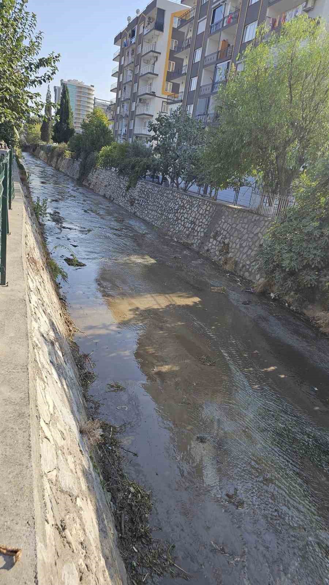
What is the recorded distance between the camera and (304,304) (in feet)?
37.2

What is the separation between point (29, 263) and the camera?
6.45 metres

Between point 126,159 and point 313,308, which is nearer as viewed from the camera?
point 313,308

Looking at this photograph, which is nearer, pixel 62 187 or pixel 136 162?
pixel 136 162

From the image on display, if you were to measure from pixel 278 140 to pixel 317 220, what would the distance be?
16.8 ft

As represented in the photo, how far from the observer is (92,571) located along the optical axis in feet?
8.07

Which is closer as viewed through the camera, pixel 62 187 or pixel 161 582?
pixel 161 582

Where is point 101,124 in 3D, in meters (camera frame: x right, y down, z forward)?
(-7.20, -19.18, 41.12)

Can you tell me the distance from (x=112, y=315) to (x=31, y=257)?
2.66m

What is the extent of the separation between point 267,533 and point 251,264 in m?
11.2

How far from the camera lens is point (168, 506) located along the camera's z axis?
13.5 ft

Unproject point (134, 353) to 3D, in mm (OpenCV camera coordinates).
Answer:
(-615, 1249, 7438)

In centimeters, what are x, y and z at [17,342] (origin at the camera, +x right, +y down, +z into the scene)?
(-135, 45, 331)

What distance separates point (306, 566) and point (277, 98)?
1489 cm

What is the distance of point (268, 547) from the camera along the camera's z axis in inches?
151

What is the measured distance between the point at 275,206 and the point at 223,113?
4.95 meters

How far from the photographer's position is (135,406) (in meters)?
5.78

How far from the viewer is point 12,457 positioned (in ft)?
6.97

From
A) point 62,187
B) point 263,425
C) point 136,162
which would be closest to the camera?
point 263,425

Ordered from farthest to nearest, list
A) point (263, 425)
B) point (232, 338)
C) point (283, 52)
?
point (283, 52)
point (232, 338)
point (263, 425)

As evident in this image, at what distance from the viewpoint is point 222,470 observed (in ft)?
15.6

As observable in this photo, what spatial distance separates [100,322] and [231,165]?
1094cm

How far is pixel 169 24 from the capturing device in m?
48.2
